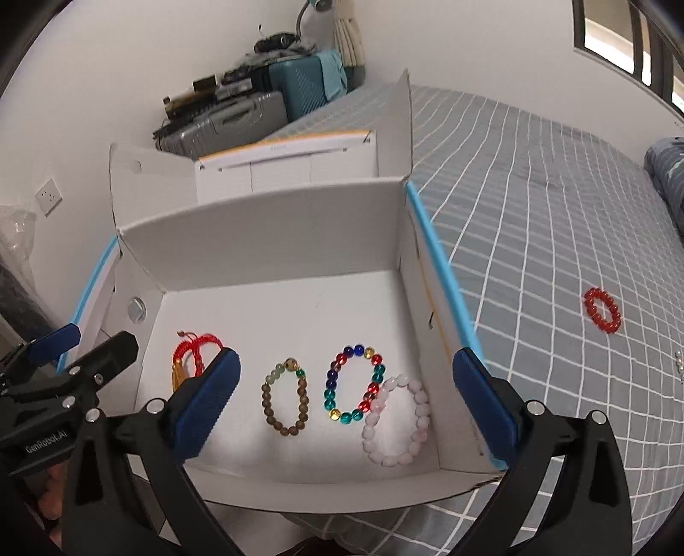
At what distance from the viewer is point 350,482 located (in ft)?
0.548

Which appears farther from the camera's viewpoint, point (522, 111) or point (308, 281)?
point (522, 111)

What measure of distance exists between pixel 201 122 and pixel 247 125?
165 mm

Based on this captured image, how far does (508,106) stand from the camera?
0.763m

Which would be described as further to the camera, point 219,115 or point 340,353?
point 219,115

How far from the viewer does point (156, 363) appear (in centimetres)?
24.1

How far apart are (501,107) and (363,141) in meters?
0.814

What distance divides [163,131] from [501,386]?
0.962 meters

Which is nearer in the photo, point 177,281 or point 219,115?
point 177,281

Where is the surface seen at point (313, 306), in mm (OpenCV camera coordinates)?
(-38, 29, 281)

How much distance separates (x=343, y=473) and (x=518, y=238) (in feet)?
1.249

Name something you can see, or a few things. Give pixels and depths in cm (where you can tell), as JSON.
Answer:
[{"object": "red bead bracelet", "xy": [603, 310]}, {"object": "open white cardboard box", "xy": [265, 235], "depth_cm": 25.4}, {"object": "multicoloured bead bracelet", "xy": [355, 385]}, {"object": "brown bead bracelet", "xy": [287, 398]}, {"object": "grey checked bedspread", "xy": [535, 214], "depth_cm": 38.4}, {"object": "pink bead bracelet", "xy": [398, 428]}]

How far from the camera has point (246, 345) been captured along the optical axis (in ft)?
0.836

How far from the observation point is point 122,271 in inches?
8.88

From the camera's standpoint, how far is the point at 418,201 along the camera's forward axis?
19.9 cm

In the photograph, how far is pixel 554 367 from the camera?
20.4cm

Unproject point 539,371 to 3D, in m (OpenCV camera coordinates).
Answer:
(0.195, 0.094, 0.206)

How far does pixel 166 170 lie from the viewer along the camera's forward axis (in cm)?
32.1
